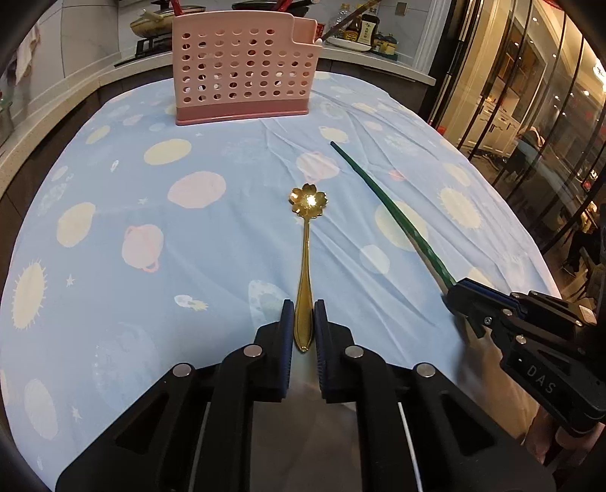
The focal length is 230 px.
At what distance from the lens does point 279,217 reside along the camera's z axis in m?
0.165

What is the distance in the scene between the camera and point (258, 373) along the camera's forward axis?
7.1 centimetres

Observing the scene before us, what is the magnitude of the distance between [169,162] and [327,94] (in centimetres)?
31.6

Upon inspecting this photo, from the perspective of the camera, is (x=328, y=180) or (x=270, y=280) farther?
(x=328, y=180)

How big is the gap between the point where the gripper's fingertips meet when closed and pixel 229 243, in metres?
0.062

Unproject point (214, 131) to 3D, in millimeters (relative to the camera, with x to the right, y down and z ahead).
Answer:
(-101, -130, 230)

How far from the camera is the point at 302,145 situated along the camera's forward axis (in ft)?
0.756

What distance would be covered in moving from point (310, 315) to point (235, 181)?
12.3cm

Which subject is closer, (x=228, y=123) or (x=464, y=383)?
(x=464, y=383)

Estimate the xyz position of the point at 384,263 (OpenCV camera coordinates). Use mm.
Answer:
(57, 12, 156)

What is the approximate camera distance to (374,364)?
0.070 m

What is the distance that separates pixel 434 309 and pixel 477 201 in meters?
0.201

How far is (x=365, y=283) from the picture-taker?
5.68 inches

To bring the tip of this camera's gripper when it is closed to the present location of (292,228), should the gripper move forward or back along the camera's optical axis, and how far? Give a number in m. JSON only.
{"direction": "forward", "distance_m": 0.031}

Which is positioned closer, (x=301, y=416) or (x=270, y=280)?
(x=301, y=416)

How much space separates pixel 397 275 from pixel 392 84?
957 millimetres

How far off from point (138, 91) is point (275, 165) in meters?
0.416

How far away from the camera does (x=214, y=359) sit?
103 mm

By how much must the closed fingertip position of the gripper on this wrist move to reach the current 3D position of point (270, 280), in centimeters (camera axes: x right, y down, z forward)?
(-1.9, -1.5, 0.5)

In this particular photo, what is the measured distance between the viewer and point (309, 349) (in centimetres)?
11.5

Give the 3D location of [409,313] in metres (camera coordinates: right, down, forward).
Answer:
(0.069, 0.044, 0.136)

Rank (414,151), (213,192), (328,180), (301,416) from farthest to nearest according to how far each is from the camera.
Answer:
(414,151)
(328,180)
(213,192)
(301,416)

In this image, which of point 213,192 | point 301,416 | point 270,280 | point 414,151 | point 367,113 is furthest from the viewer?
point 367,113

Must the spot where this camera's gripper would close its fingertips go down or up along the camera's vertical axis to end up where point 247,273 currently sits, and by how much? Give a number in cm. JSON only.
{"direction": "up", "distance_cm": 1.8}

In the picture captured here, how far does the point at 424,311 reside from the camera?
0.138 metres

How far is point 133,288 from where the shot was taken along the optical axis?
0.115 meters

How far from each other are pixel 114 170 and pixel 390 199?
27.7 centimetres
